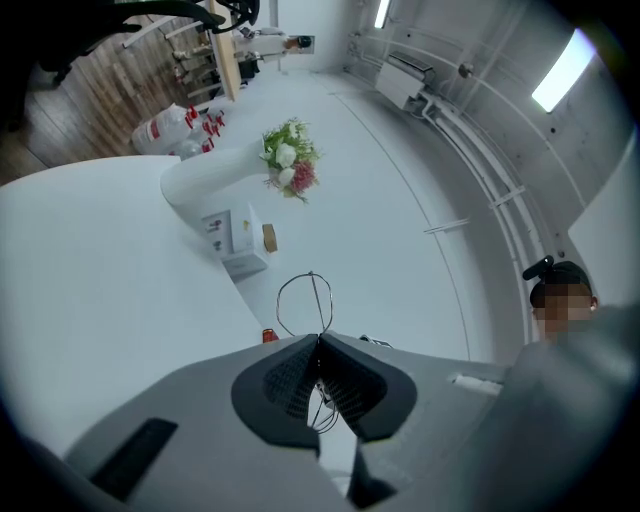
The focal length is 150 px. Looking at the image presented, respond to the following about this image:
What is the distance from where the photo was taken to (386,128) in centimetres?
160.5

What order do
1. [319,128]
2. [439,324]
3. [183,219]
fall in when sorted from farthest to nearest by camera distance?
[319,128] → [439,324] → [183,219]

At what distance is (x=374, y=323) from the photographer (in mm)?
925

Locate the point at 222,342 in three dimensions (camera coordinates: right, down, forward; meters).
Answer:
(-0.264, 0.231, 0.335)

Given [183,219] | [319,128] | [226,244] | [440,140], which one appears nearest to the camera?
[183,219]

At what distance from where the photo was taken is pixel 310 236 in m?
1.049

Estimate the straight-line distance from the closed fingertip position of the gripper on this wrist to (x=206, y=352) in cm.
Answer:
34.4

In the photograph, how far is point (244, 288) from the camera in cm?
91.2

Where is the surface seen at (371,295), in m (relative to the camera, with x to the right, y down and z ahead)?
(0.345, 0.259, 0.973)

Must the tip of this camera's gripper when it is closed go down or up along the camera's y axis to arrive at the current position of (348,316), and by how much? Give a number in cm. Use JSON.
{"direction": "down", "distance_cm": 32.9}

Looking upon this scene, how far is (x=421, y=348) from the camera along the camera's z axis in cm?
89.7

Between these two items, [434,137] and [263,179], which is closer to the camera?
[263,179]

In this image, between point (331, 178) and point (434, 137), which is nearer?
point (331, 178)

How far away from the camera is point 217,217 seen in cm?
69.5

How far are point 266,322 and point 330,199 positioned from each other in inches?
39.46

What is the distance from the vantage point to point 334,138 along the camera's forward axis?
141.4cm

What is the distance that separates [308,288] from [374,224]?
695 millimetres

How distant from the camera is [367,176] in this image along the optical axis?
126.7cm

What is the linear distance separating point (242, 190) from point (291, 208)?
1.527ft

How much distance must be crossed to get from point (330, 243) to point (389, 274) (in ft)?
1.568

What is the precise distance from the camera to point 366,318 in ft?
3.053

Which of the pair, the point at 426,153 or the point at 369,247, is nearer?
the point at 369,247

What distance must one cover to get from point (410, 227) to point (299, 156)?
119.0cm

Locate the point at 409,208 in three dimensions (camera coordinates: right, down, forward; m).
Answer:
(0.799, -0.437, 1.206)

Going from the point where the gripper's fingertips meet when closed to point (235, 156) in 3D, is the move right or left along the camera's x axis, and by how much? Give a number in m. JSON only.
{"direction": "left", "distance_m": 0.179}

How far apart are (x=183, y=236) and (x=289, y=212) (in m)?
0.851

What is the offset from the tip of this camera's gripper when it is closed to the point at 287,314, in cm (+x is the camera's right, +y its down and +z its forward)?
(-21.2, 30.5, 78.8)
